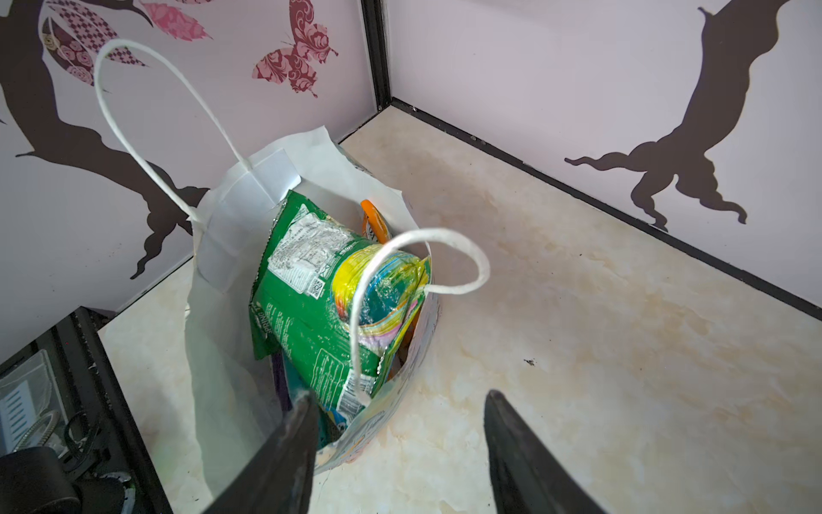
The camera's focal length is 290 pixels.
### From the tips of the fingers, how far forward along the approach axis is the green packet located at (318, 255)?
124 millimetres

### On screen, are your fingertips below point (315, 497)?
no

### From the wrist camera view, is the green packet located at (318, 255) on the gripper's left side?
yes

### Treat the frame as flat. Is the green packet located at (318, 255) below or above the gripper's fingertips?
above

